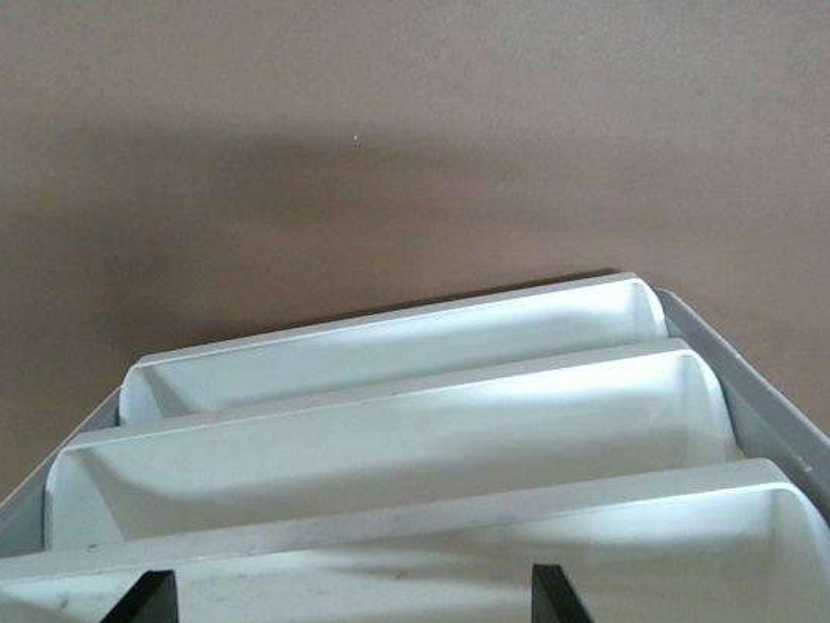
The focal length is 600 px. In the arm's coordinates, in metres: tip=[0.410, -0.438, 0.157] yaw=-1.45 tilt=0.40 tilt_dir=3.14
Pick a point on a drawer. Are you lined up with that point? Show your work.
Drawer: pixel (390, 595)
Spot straight below the gripper: (358, 566)
Error right in the picture: about 0.009 m
Error up in the picture: about -0.009 m
Picture right, in the arm's axes = (cos(yaw), sin(yaw)) = (cos(-1.45), sin(-1.45)) = (0.121, -0.993)
Picture up, in the arm's axes = (-sin(yaw), cos(yaw)) = (0.993, 0.121)
Move = error right * picture right + error up * picture up = 0.009 * (0.121, -0.993) + (-0.009) * (0.993, 0.121) = (-0.008, -0.010) m
Target = tip + move = (0.410, -0.438) + (-0.008, -0.010) = (0.402, -0.448) m
Length of the move = sqrt((-0.008)^2 + (-0.010)^2) = 0.013 m
Lined up (within 0.02 m)? 0.013 < 0.02, so yes
